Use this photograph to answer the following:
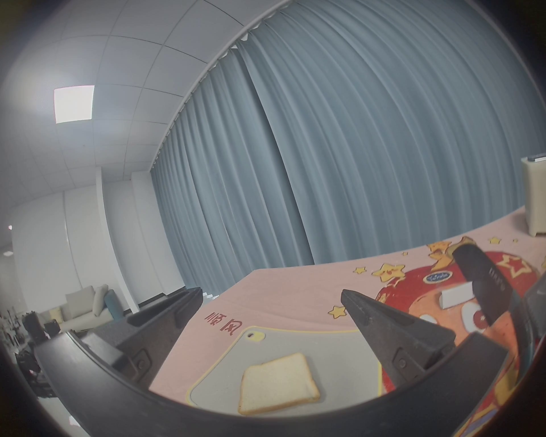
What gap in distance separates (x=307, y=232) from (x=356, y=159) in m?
0.544

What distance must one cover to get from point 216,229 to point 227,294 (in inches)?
48.99

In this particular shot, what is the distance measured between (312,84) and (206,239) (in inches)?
74.91

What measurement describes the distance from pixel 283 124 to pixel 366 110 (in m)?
0.550

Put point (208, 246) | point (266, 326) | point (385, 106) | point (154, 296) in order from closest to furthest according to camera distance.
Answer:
point (266, 326) → point (385, 106) → point (208, 246) → point (154, 296)

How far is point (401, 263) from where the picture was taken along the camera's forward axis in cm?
29.2

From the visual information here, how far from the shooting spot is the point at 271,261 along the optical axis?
127.0 centimetres

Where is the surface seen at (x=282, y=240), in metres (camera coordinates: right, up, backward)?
(0.072, -0.169, -1.139)

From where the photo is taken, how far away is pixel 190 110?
1.515m

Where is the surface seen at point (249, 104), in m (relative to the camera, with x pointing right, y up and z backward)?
(-0.194, 0.947, -1.027)

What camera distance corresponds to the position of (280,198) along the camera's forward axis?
104.6 centimetres

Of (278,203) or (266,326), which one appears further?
(278,203)

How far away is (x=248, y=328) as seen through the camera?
274 mm

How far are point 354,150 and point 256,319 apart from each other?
0.918 m

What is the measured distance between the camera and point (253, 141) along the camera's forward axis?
1.093 metres

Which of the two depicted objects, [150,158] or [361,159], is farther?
[150,158]

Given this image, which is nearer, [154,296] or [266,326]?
[266,326]

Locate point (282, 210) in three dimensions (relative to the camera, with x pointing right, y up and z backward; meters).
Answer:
(0.069, 0.058, -1.076)

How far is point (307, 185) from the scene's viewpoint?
954 millimetres

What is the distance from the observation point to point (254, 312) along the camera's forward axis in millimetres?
334

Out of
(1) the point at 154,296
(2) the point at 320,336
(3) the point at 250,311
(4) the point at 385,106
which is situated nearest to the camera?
(2) the point at 320,336

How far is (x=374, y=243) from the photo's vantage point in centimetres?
79.2

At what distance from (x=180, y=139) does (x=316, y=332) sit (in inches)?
97.17
